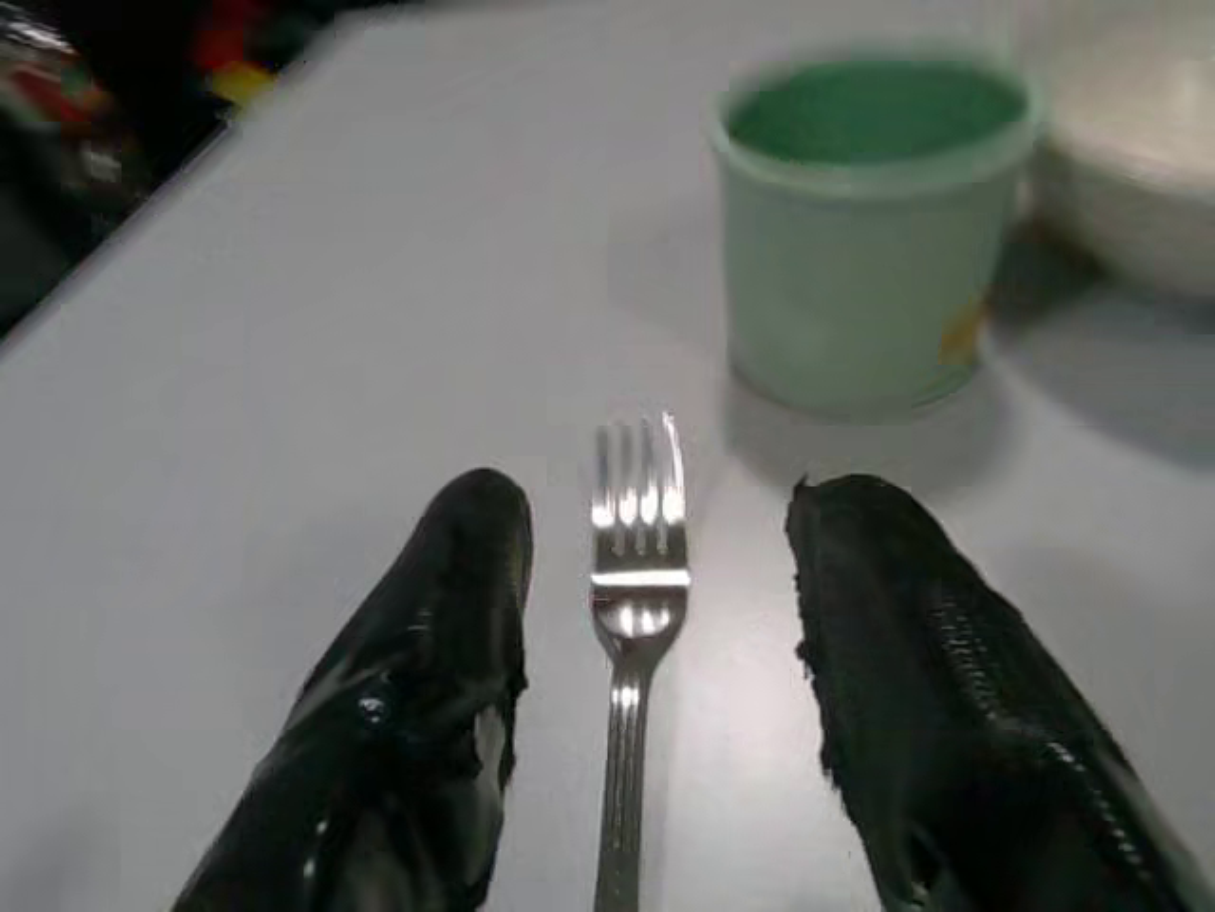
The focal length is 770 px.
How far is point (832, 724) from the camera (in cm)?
8.4
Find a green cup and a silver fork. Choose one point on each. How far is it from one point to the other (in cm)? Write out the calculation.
Green cup: pixel (879, 284), depth ≈ 19.8 cm
Silver fork: pixel (638, 578), depth ≈ 20.8 cm
Difference across the image ≈ 9.9 cm
Depth difference = 20.8 - 19.8 = 1.0 cm
Total distance = √(difference across the image² + depth difference²) = √(9.9² + 1.0²) = 10.0 cm
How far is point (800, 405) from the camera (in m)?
0.239
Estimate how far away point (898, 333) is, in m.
0.210
